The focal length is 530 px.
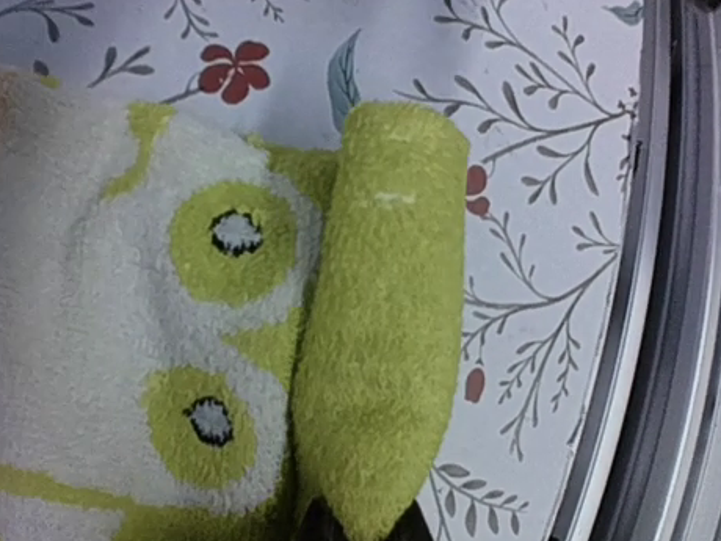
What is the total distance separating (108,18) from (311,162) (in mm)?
65

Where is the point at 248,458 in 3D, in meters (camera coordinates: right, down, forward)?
(-0.020, 0.033, 0.090)

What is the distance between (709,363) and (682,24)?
0.497 feet

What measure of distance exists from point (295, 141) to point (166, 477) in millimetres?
77

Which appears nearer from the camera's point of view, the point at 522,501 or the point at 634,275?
the point at 522,501

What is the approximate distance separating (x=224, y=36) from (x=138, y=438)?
0.303 feet

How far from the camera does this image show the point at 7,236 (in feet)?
0.271

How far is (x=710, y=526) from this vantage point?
15.1 centimetres

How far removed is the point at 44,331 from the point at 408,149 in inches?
2.79

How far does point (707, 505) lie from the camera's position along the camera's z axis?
0.151 metres

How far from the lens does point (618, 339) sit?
0.170 m

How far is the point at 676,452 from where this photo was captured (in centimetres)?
15.0

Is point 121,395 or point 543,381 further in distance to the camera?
point 543,381

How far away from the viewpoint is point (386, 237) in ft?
0.276

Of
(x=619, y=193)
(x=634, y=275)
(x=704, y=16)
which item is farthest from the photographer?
(x=704, y=16)

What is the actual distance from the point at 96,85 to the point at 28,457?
0.080 metres

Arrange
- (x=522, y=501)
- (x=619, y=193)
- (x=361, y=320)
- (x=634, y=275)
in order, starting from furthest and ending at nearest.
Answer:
1. (x=634, y=275)
2. (x=619, y=193)
3. (x=522, y=501)
4. (x=361, y=320)

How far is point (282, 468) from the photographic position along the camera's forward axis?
91 mm

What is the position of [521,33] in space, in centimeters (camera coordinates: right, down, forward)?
(5.0, -7.4, 15.1)

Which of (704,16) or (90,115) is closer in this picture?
(90,115)

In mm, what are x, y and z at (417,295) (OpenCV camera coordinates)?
(9, 4, 85)

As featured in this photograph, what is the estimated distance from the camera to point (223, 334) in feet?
0.298

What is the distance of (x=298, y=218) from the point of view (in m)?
0.097
